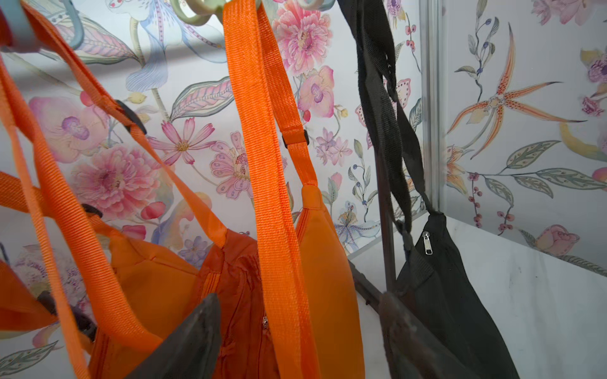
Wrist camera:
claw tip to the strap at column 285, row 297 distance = 4.6 centimeters
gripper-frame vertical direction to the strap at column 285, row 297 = down
